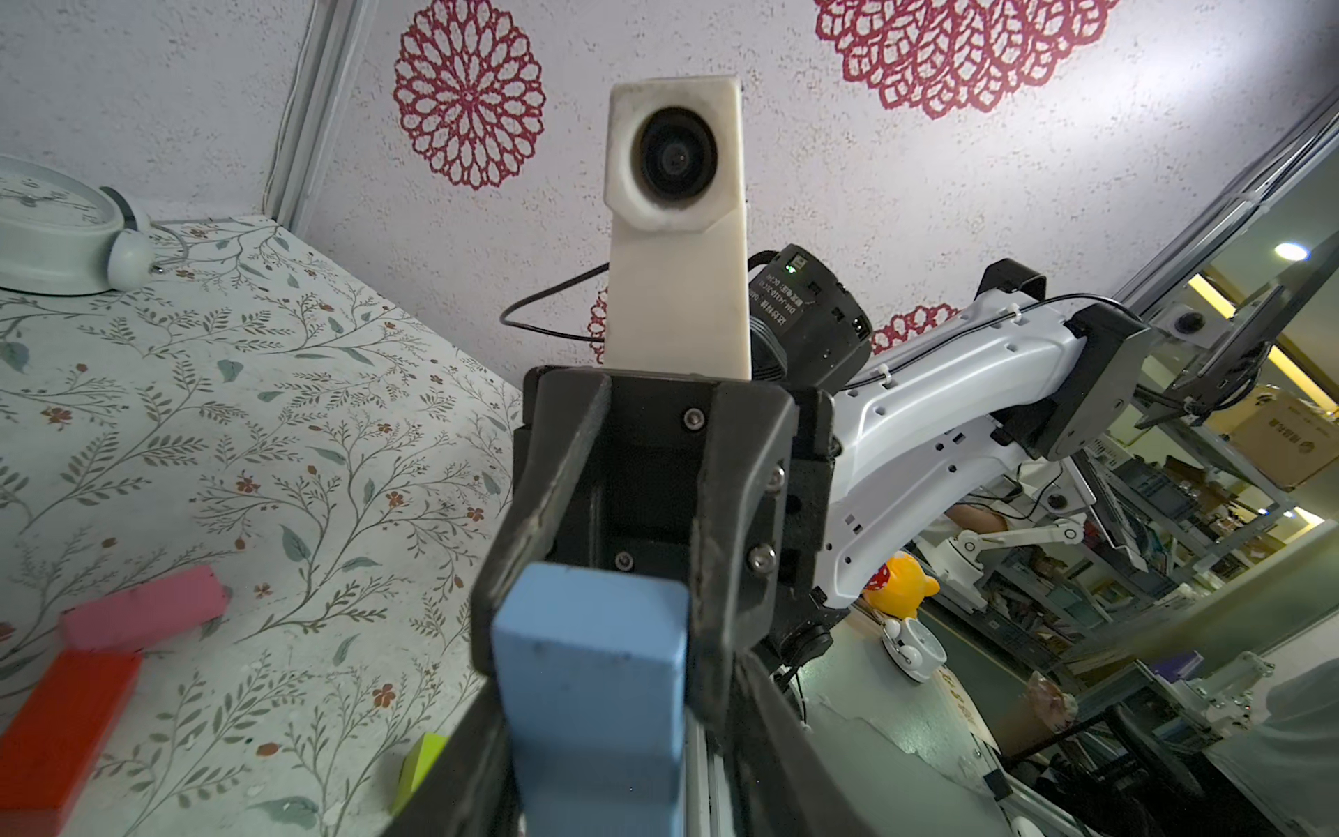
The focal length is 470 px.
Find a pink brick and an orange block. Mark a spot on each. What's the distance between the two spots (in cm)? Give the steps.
Pink brick: pixel (123, 623), depth ≈ 24.7 cm
Orange block: pixel (95, 678), depth ≈ 22.3 cm
Offset across the image ≈ 2.0 cm
Depth offset = 24.7 − 22.3 = 2.4 cm
Total distance = √(offset across the image² + depth offset²) = √(2.0² + 2.4²) = 3.1 cm
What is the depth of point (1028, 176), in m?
0.56
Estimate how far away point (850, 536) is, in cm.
36.7
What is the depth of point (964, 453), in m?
0.34
